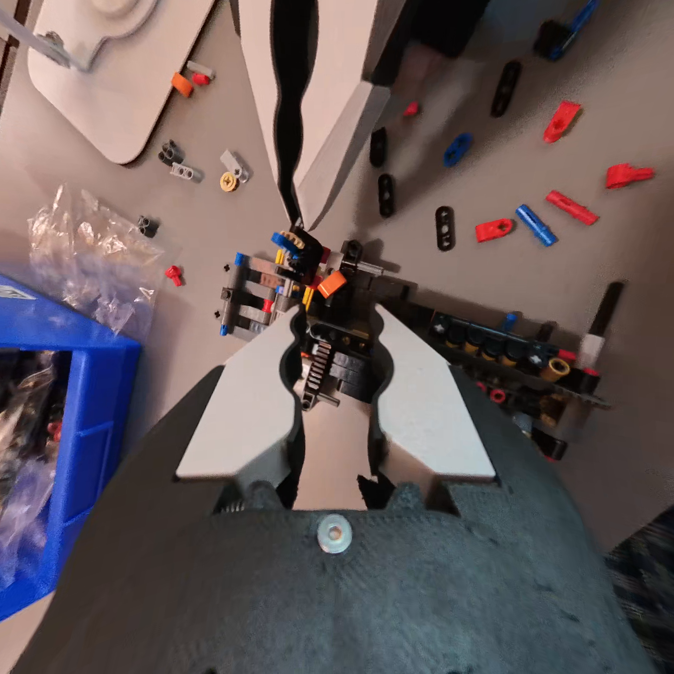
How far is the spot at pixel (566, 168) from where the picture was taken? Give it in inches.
About 5.3in
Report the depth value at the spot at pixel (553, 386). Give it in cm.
About 11.3cm
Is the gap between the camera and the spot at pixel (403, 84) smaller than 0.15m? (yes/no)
Yes
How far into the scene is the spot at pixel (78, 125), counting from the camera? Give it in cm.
About 23.7cm
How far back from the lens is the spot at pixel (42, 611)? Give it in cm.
About 32.2cm
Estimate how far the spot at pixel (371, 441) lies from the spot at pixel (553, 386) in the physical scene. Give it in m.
About 0.086m
